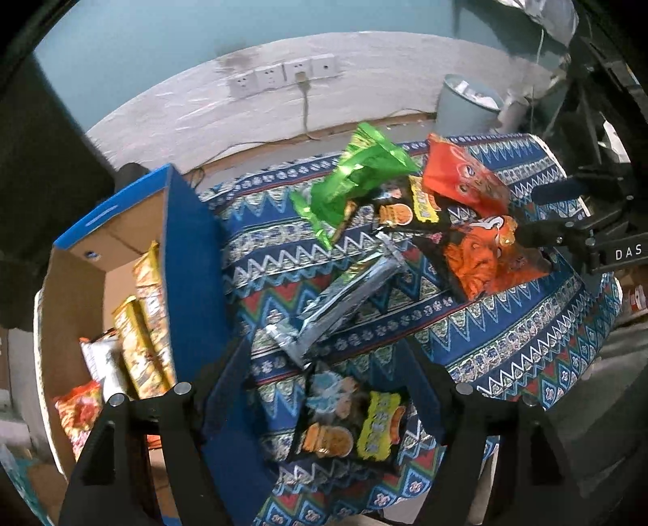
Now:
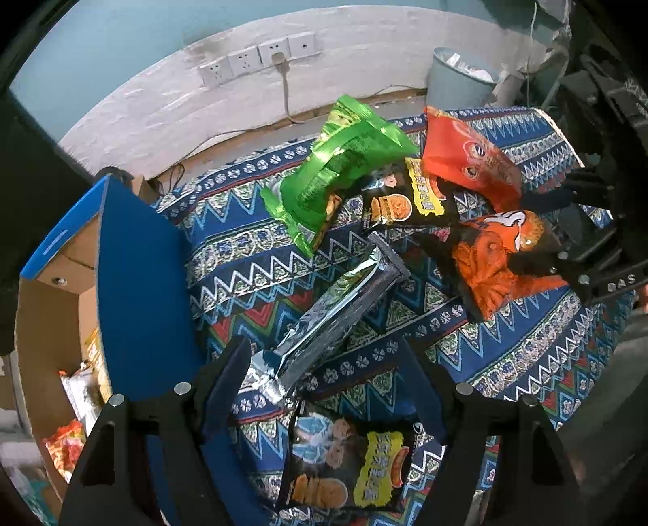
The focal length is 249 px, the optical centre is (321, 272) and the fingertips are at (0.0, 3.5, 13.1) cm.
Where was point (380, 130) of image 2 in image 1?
[390, 152]
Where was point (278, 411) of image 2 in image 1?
[295, 371]
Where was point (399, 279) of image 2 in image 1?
[399, 271]
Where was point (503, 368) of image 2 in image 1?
[488, 353]
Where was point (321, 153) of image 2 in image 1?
[345, 167]
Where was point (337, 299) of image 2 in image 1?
[349, 282]
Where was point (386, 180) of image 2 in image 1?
[393, 192]
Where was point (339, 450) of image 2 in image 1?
[347, 401]
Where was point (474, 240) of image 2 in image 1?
[461, 241]
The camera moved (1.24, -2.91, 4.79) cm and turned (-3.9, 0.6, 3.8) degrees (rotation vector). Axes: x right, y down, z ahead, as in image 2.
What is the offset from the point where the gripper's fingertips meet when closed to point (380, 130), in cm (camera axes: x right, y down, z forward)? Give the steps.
In image 1: (390, 152)
Lens distortion: too large to triangulate
Depth ≈ 16.8 cm
Right of the camera ≈ 4.6 cm
Down from the camera ≈ -11.1 cm
From the fingertips = (right, down, depth) - fingertips = (4.6, -11.1, 16.8) - (0.0, 3.5, 13.1) = (4.6, -14.6, 3.7) cm
Would closing now pinch that exact spot? no
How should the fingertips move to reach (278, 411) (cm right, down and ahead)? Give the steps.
In image 1: (295, 371)
Lens distortion: too large to triangulate
Depth ≈ 16.4 cm
Right of the camera ≈ -3.3 cm
Down from the camera ≈ 10.4 cm
From the fingertips = (right, down, depth) - fingertips = (-3.3, 10.4, 16.4) - (0.0, 3.5, 13.1) = (-3.3, 6.9, 3.3) cm
Would closing now pinch that exact spot? no
